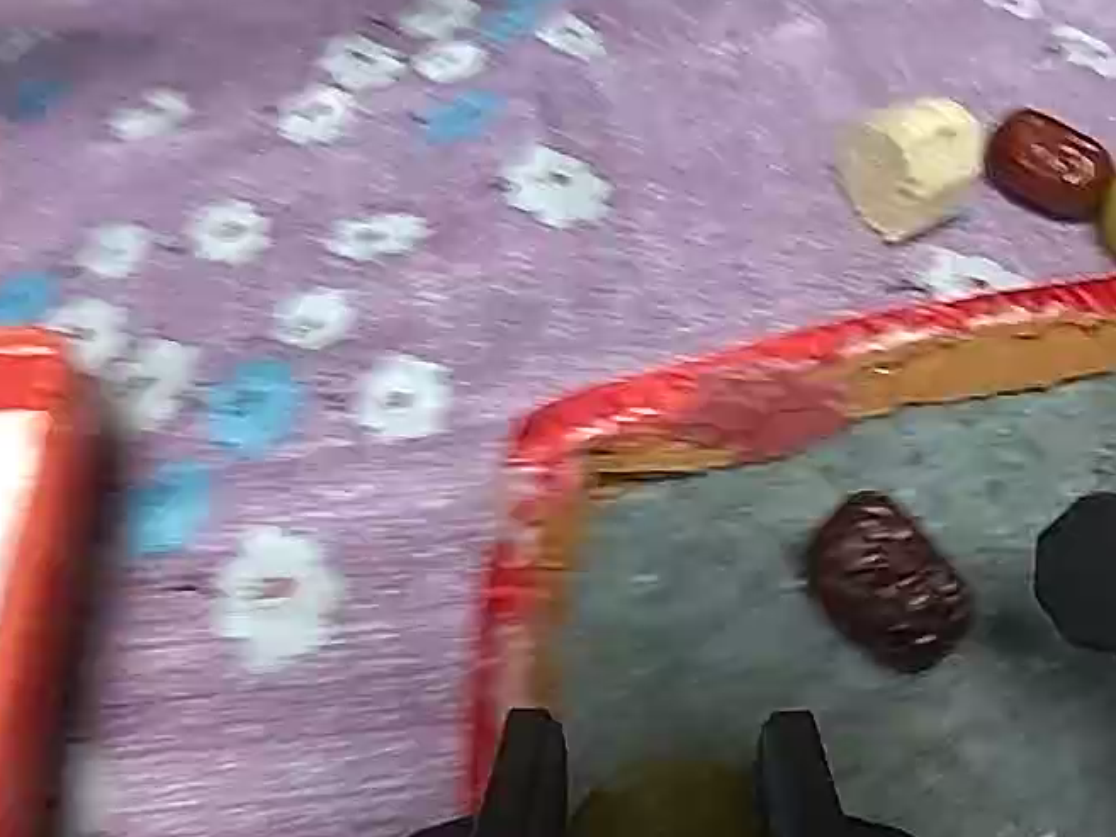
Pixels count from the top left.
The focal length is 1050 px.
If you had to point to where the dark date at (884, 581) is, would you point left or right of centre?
right
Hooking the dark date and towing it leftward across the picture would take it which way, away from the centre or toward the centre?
toward the centre
